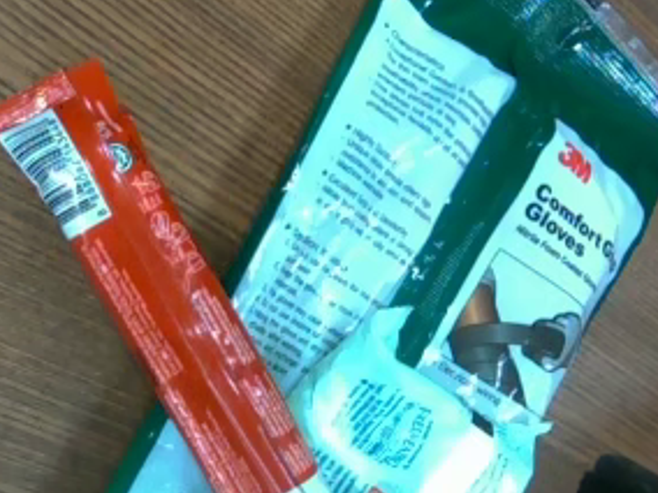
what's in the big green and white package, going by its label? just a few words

3m comfort grip gloves

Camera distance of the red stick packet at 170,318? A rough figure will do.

Around 187 millimeters.

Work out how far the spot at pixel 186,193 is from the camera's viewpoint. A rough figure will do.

208 millimeters, roughly.

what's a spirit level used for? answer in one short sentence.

it's used to check whether a surface is level or plumb.

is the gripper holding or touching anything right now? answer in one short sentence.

it doesn't look like the gripper is holding anything.

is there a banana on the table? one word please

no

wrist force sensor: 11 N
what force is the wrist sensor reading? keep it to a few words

11 newtons

